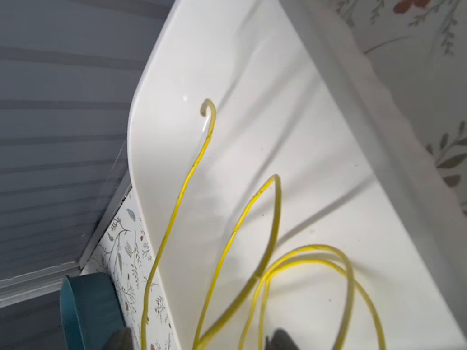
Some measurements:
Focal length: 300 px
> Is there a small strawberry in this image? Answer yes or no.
No
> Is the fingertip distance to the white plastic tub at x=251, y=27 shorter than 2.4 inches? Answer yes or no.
No
